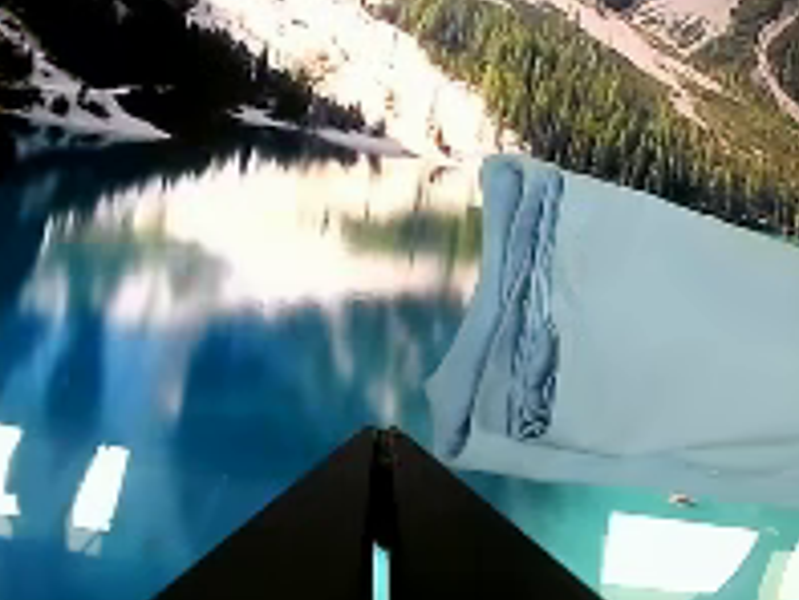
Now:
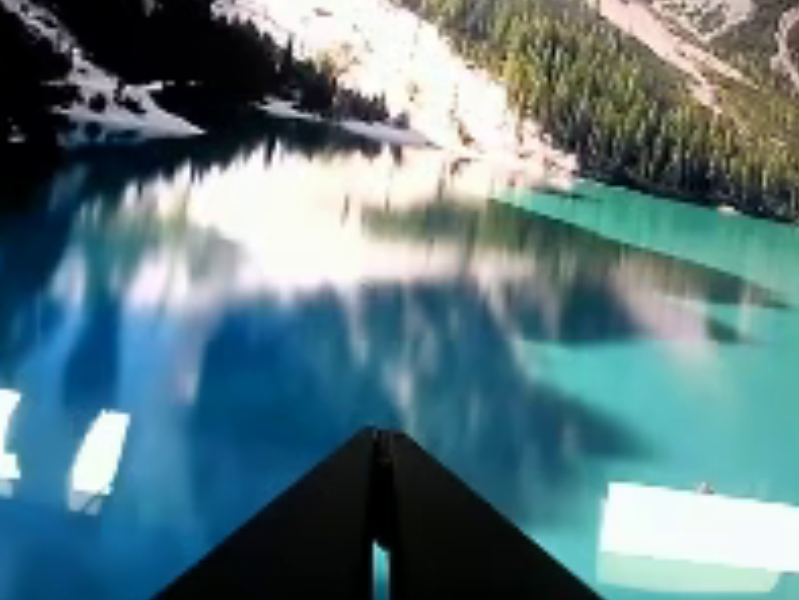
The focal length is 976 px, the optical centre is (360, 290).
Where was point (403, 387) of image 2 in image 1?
[388, 401]
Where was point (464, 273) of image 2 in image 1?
[447, 284]
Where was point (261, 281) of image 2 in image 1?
[244, 294]
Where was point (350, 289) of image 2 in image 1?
[333, 302]
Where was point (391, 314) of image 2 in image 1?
[374, 326]
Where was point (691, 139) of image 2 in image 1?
[672, 150]
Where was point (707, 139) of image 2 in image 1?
[688, 150]
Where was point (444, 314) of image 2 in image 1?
[427, 326]
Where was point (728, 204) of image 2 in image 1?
[710, 213]
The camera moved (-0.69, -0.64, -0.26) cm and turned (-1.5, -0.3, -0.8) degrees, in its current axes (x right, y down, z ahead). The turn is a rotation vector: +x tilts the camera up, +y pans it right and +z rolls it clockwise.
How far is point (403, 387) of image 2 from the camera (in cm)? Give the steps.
In image 1: (388, 401)
Lens distortion: small
Without the rotation = (388, 401) rotated by (1.5, 0.3, 0.8) degrees = (392, 376)
Shift in x = 392 - 403 = -11 px
Pixels from centre = 392 - 360 = 32 px
Depth = (focal length · move right - pixels from centre · move ahead) / shift = (976 · (-0.69) - 32 · (-0.26)) / (-11) = (-673.44 - (-8.32)) / (-11) = -665.12 / (-11) = 60.5 cm
